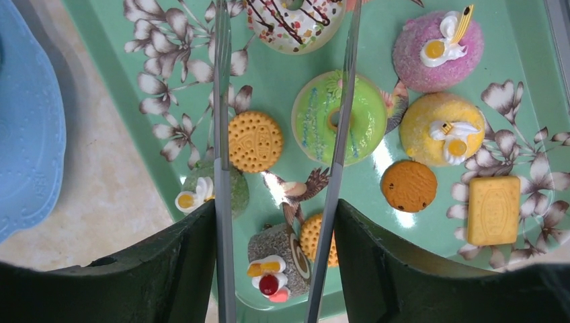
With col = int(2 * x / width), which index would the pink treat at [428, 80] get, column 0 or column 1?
Column 1
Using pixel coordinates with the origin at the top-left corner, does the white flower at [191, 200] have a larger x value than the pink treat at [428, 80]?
No
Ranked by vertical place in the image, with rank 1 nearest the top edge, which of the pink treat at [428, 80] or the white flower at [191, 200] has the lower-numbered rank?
The pink treat
